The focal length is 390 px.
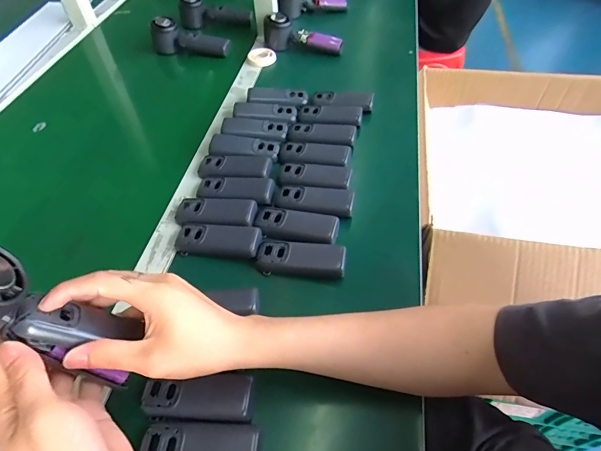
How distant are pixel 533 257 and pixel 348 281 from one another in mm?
236

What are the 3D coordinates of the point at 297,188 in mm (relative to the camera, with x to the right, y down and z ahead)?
(-4, -50, 528)

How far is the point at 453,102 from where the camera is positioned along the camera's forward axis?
815 mm

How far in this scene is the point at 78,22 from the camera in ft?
2.88

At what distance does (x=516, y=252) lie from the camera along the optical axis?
19.38 inches

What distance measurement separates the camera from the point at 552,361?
30.0 centimetres

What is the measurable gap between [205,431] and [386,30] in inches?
32.35

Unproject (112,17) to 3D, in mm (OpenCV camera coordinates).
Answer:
(-451, -500, 935)

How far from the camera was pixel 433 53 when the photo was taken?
1.38 meters

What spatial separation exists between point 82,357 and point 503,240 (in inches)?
18.65

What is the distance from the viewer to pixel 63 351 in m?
0.29

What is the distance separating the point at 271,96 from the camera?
0.66m

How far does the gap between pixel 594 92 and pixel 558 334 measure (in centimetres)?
65.8

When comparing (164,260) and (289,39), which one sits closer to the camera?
(164,260)

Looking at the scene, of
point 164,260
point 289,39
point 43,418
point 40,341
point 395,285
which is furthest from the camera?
point 289,39

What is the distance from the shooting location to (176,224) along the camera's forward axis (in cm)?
50.9

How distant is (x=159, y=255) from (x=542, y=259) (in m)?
0.48

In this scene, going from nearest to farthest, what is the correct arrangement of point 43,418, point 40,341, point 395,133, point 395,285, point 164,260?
point 43,418 < point 40,341 < point 164,260 < point 395,285 < point 395,133

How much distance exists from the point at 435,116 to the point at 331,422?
0.63 meters

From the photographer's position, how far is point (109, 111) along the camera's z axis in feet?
3.08

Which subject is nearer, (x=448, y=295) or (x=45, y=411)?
(x=45, y=411)

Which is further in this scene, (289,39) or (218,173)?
(289,39)

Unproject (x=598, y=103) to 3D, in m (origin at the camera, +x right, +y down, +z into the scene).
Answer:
(0.576, -0.236, 0.753)
